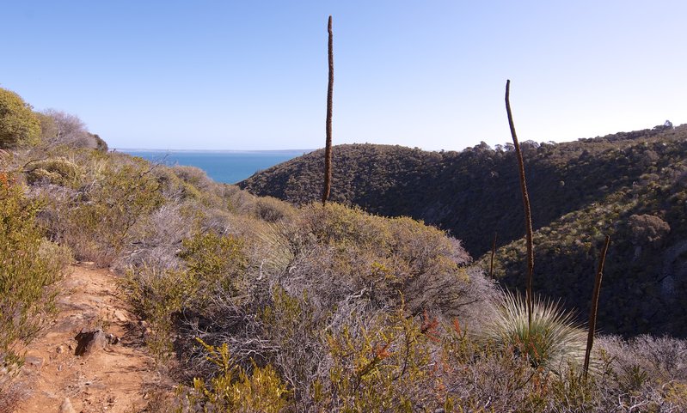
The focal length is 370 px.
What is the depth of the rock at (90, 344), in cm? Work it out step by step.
Endpoints: (75, 339), (106, 339)
True size ≈ 31.0 cm
Size in the image = 106 − 75 = 31 px
Depth = focal length × true size / size in the image = 370 × 31.0 / 31 = 370.0 cm
